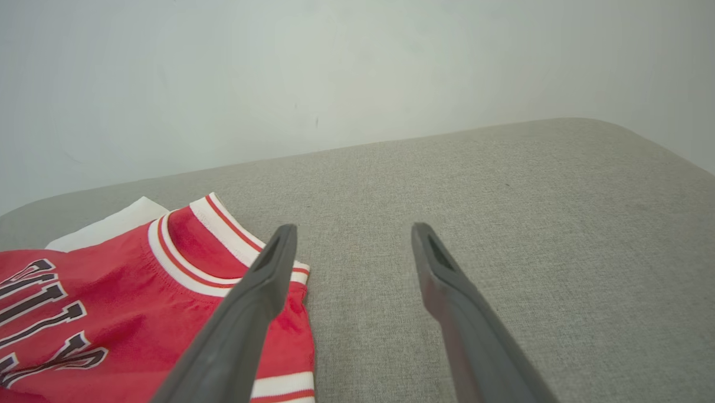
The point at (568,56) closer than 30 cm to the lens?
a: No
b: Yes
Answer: a
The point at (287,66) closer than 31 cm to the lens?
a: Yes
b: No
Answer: b
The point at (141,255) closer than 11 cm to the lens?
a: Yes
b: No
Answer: b
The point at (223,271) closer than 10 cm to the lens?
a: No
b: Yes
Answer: a
